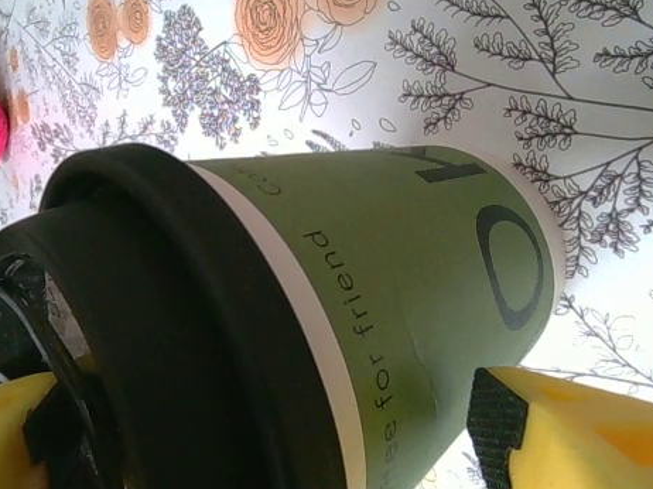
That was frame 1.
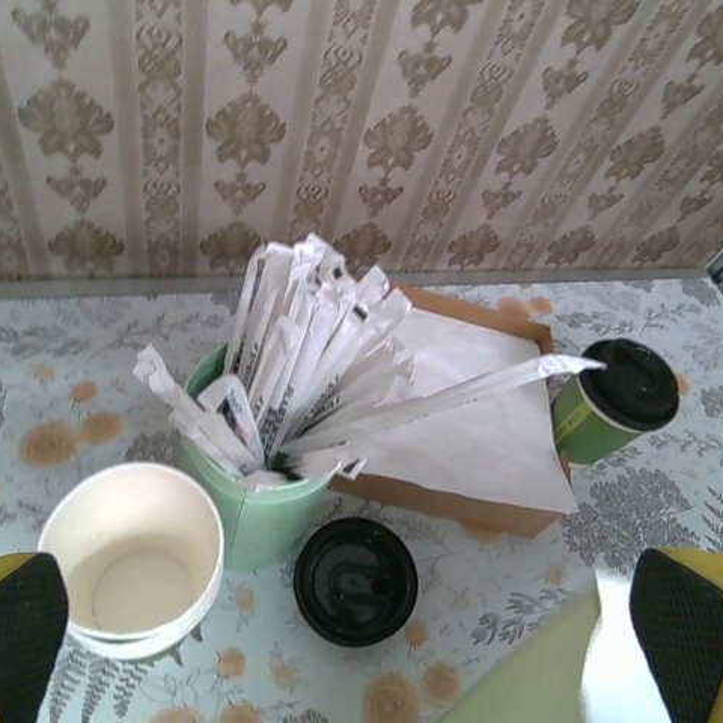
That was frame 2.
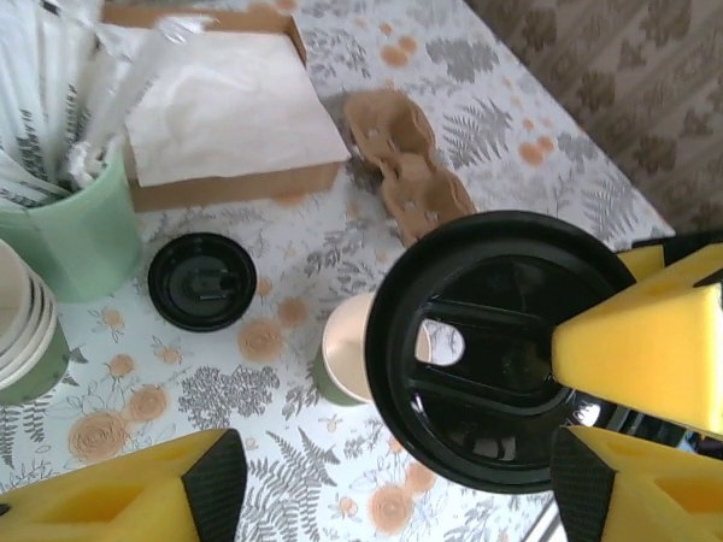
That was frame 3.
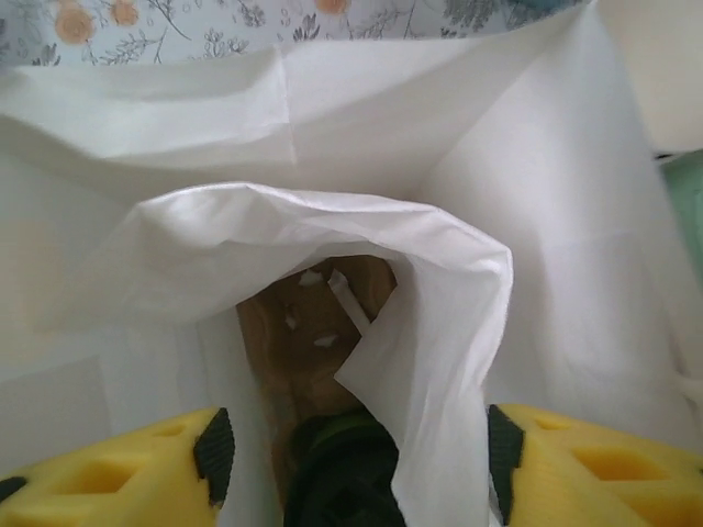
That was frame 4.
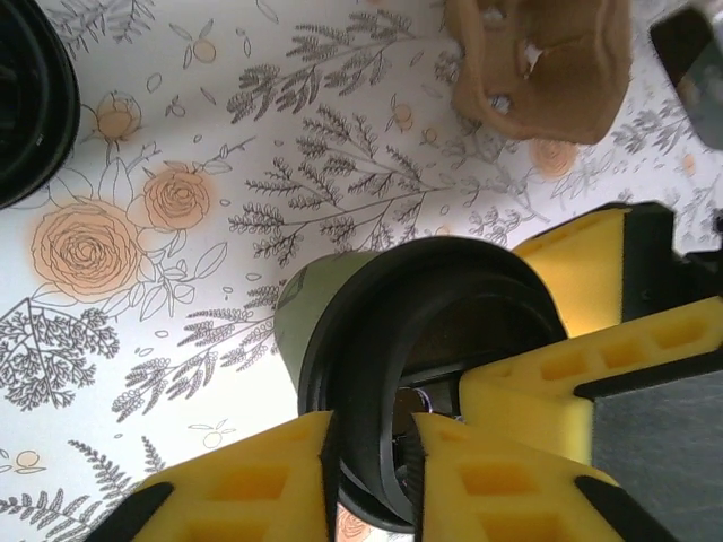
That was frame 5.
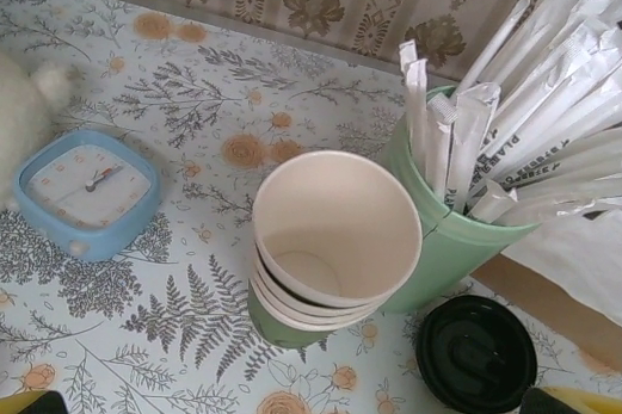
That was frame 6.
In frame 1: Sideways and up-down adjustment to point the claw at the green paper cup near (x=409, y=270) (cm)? right: 2.3; up: 1.6
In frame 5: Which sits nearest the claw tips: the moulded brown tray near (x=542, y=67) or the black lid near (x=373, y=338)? black lid
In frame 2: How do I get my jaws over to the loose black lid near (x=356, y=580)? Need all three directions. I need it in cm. right: 1.1; down: 26.8; forward: 25.5
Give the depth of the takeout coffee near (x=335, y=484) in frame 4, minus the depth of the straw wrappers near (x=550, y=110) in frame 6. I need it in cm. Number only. -4.7
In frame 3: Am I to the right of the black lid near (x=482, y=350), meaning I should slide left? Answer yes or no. No
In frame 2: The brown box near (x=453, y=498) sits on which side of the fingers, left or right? right
